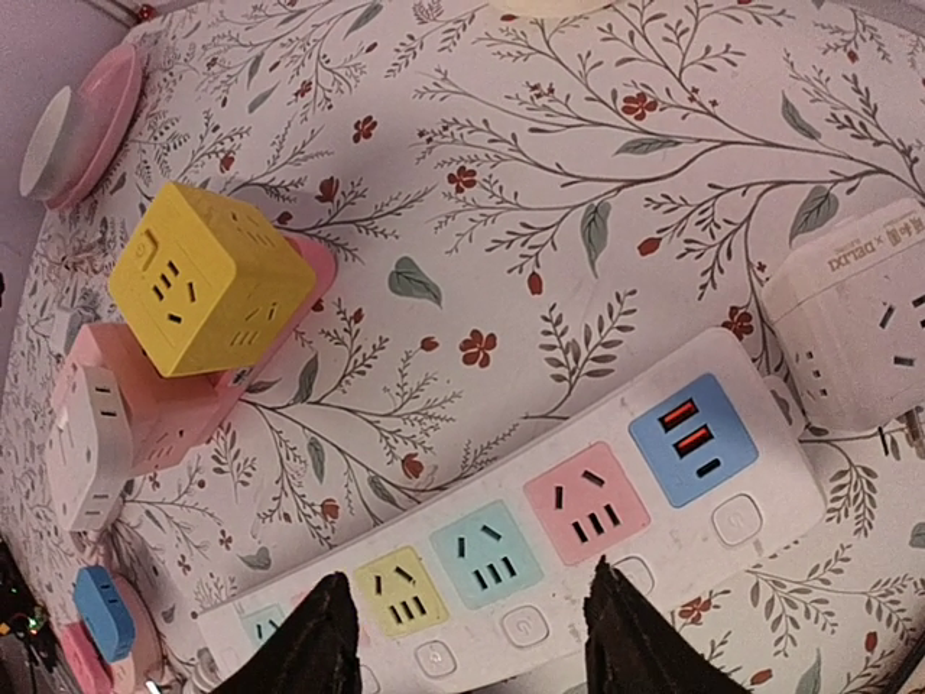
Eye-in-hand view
Which of the yellow cube near <207, 282> or the long white socket strip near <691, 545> could be slid left, as the camera sees it, without getting any closer to the other? Return JSON.
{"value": "the yellow cube"}

From the wrist camera's view, which side of the long white socket strip faces away from the gripper: right or left? Return JSON.
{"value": "right"}

